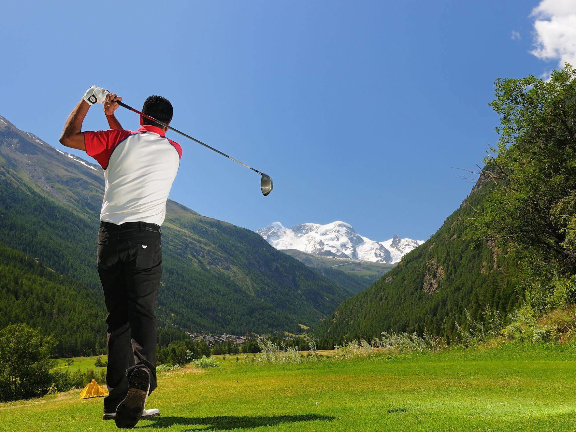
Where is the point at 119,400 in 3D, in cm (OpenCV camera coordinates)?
(-199, 218, 471)

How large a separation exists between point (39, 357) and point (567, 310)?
67081mm

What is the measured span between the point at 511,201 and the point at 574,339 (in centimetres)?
878

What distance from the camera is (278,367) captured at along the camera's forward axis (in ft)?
50.1

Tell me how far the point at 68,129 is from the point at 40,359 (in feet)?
228

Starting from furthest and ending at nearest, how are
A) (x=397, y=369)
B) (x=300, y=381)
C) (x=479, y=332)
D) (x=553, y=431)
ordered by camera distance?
(x=479, y=332) > (x=397, y=369) > (x=300, y=381) > (x=553, y=431)

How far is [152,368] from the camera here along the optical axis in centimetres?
418

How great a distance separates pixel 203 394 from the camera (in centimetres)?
833

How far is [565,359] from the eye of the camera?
11657 mm

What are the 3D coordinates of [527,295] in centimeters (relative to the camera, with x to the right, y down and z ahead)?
(1138, 379, 1965)

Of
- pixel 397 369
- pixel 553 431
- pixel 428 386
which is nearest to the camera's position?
pixel 553 431

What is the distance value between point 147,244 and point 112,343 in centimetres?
122

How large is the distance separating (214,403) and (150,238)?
3957mm

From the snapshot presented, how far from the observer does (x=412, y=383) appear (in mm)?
8108

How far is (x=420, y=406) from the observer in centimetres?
542

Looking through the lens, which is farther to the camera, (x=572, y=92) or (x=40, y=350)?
(x=40, y=350)

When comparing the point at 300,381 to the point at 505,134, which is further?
the point at 505,134

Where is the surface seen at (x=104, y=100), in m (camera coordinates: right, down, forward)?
(-2.05, -1.28, 4.44)

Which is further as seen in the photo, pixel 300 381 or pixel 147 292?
pixel 300 381

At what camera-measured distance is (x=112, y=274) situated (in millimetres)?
4210

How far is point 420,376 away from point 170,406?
5.55m

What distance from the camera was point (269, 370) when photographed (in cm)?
1448

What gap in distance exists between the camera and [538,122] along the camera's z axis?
858 inches
